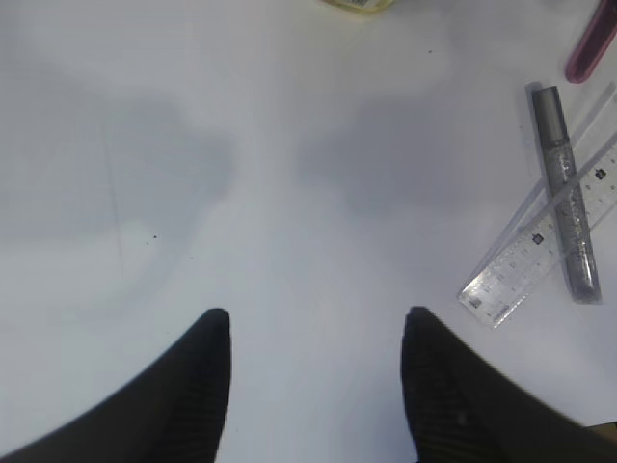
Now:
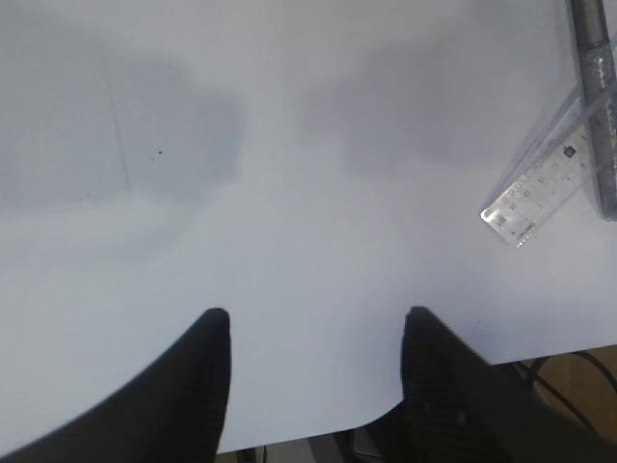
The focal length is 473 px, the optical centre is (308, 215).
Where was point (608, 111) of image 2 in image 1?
[572, 202]
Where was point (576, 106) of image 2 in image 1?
[542, 197]
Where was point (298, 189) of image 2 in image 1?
[283, 271]
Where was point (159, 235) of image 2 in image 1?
[145, 315]
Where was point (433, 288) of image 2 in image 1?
hidden
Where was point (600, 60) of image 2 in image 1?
[561, 156]
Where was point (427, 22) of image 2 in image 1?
[403, 121]
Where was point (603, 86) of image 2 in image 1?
[565, 179]
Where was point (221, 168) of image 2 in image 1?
[209, 250]
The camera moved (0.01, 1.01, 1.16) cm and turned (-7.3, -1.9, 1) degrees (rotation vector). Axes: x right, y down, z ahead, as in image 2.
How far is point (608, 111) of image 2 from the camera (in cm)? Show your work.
In image 1: (572, 202)
Lens distortion: small
With the camera's turn undone = (572, 202) rotated by (7.3, 1.9, -1) degrees = (596, 135)
Disparity in y = 135 − 111 = 24 px
Pixels from centre = 135 − 215 = -80 px
Depth = (focal length × move down − pixels from centre × move ahead) / disparity = (473 × 1.01 − (-80) × 1.16) / 24 = (477.73 − (-92.8)) / 24 = 570.53 / 24 = 23.8 cm
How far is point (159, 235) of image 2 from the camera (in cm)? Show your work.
In image 1: (145, 315)
Lens distortion: small
With the camera's turn undone = (145, 315) rotated by (7.3, 1.9, -1) degrees = (166, 255)
Disparity in y = 255 − 235 = 20 px
Pixels from centre = 255 − 215 = 40 px
Depth = (focal length × move down − pixels from centre × move ahead) / disparity = (473 × 1.01 − 40 × 1.16) / 20 = (477.73 − 46.4) / 20 = 431.33 / 20 = 21.6 cm
